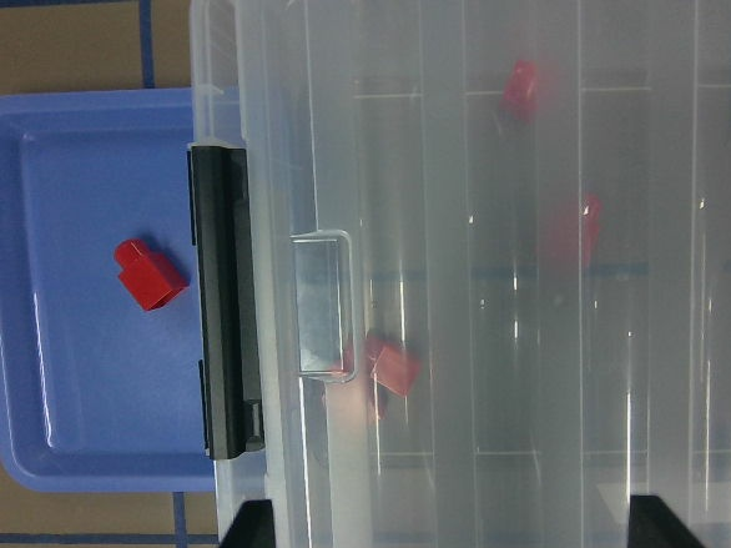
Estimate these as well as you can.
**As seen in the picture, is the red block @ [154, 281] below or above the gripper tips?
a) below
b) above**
b

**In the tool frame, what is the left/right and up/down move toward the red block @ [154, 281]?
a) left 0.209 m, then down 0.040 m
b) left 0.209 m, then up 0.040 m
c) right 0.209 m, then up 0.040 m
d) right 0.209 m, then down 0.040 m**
b

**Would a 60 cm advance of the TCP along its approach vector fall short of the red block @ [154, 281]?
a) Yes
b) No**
b

